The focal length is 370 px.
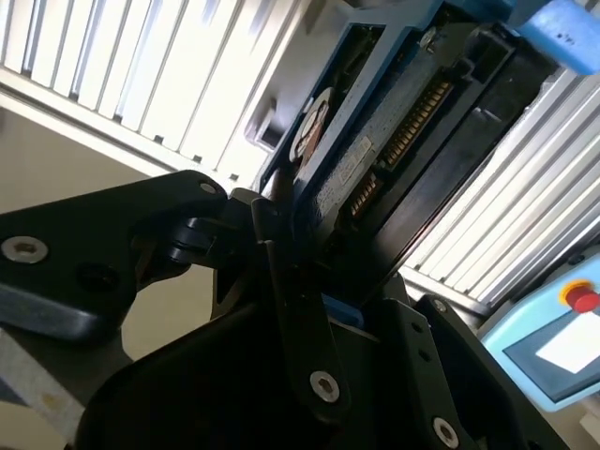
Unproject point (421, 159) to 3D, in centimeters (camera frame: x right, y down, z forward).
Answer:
(3.2, -1.7, 9.8)

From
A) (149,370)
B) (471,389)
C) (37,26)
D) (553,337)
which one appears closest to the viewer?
(149,370)

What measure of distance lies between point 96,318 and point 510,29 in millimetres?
105

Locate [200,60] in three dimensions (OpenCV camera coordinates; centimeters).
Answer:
(-8.6, -14.3, 32.4)

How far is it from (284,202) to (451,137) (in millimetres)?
65

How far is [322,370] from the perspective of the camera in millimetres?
69

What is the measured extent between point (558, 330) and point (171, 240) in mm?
499

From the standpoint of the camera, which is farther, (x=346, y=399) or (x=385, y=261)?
(x=385, y=261)

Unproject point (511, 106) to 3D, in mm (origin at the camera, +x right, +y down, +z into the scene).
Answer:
(50, -27, 86)

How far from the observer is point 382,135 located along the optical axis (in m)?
0.11

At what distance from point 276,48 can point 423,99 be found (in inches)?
10.11

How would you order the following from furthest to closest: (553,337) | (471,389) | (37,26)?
(553,337) > (37,26) > (471,389)

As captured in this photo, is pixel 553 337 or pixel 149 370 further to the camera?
pixel 553 337

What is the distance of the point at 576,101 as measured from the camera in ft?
1.13

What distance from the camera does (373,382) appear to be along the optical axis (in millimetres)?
84

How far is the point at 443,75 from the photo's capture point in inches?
3.65

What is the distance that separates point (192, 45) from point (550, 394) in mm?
611

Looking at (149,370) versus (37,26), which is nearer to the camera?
(149,370)

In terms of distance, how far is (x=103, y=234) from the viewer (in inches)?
3.04

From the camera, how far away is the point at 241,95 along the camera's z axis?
1.112 feet

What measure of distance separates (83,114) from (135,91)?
0.188ft

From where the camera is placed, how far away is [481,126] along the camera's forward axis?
0.293 ft

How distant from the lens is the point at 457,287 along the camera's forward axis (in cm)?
45.2
